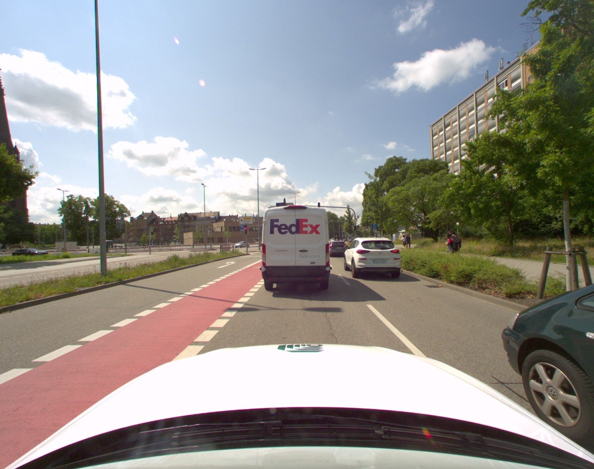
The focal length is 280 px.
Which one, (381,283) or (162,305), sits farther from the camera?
(381,283)

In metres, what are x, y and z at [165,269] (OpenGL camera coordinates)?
(-6.41, -1.68, -13.48)

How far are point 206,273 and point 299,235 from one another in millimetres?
7125

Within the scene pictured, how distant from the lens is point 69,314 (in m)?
5.85

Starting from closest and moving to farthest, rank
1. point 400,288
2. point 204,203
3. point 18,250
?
1. point 400,288
2. point 204,203
3. point 18,250

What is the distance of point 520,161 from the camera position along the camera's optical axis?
5997 mm

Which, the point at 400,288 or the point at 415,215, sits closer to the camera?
the point at 400,288

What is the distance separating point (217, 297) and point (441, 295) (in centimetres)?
603

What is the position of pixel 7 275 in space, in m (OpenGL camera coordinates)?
(-16.83, -2.34, -16.01)

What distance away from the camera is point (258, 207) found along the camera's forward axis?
42278 millimetres

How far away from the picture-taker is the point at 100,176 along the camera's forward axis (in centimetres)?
1071

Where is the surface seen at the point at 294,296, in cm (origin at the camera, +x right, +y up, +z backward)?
(-7, -169, -761)

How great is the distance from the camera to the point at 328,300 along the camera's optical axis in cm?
702

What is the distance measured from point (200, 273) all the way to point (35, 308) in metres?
6.89

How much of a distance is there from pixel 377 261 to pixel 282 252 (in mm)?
4538

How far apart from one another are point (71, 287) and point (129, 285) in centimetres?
171

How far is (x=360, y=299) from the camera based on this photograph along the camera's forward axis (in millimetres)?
7192

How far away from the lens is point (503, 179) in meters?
6.56

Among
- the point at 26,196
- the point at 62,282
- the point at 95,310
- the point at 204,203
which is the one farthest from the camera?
the point at 204,203

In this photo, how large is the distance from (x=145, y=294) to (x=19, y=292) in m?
3.12

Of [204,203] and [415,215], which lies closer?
[415,215]

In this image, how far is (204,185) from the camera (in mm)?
53375

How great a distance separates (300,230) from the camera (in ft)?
25.5
